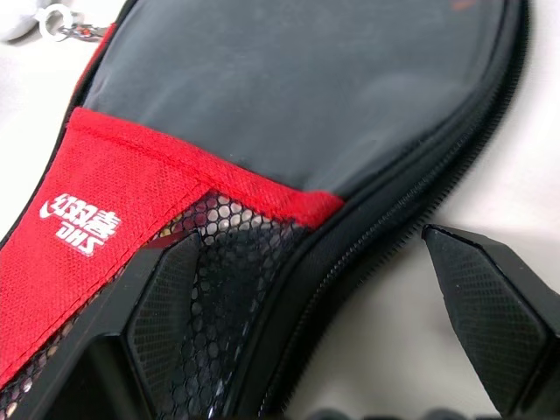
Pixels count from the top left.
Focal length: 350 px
From the camera's point of view, which is nearer: pixel column 130, row 153 or pixel column 285, row 293?
Answer:
pixel column 285, row 293
Given pixel column 290, row 277 and pixel column 33, row 205, return the one farther from the camera.
Answer:
pixel column 33, row 205
Guess how far pixel column 372, row 315 is from the lens.
Answer:
~0.105 metres
Along the viewing direction, how far away is pixel column 194, row 232?
Answer:
~0.097 metres
Depth to pixel column 208, row 17, please.
Answer:
~0.142 metres
